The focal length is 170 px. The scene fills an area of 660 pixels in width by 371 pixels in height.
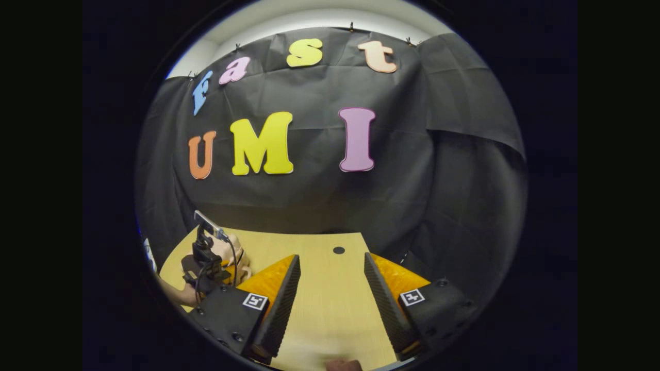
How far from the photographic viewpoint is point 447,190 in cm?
69.9

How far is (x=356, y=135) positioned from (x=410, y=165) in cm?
31.9

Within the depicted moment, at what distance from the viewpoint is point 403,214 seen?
33.11 inches

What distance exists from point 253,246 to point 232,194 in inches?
12.68

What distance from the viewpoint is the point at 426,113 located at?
0.655 meters

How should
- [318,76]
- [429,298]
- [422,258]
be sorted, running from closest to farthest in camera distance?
[429,298] → [318,76] → [422,258]

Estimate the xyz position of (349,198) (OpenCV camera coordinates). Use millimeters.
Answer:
(99, -14, 789)

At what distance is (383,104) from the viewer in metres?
0.621

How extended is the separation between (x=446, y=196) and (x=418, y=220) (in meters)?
0.232

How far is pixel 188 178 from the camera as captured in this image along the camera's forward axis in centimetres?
74.9

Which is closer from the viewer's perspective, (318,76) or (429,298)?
(429,298)

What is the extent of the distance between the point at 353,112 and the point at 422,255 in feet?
3.215

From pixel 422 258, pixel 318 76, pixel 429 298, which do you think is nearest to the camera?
pixel 429 298

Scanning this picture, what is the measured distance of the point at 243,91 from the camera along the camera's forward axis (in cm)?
58.5

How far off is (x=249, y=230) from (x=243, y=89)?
85.7 cm

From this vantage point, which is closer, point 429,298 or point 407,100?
point 429,298

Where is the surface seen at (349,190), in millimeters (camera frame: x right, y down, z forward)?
(97, -57, 774)

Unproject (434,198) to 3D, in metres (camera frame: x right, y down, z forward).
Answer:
(0.573, -0.019, 0.782)

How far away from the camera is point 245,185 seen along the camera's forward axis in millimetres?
759

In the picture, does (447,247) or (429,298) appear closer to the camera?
(429,298)

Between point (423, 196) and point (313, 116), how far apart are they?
0.710m

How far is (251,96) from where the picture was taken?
59.8cm

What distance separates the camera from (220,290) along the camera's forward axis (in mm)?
71
